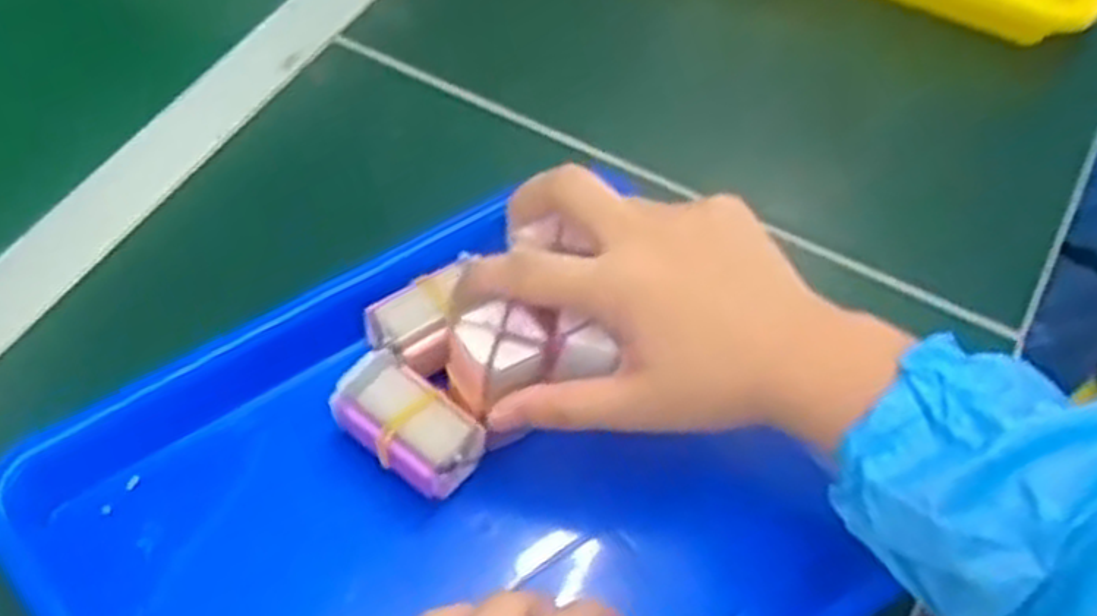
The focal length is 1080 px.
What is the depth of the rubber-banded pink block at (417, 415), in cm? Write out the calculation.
Endpoints: (348, 370), (470, 476)
Real size: about 6.6 cm
Size in pixels = sqrt((470 - 348)^2 + (476 - 370)^2) = 162 px
Depth = focal length * real size / size in pixels = 1080 * 6.6 / 162 = 44.0 cm
